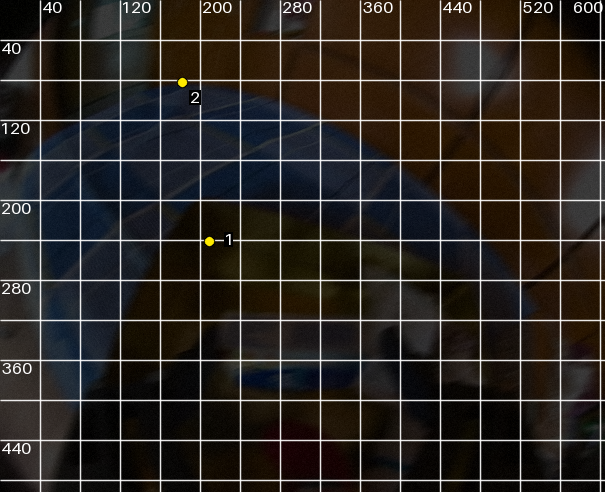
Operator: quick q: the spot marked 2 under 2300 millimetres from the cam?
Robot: yes
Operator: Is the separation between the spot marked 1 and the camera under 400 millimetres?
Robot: yes
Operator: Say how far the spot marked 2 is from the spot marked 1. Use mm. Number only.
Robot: 1416
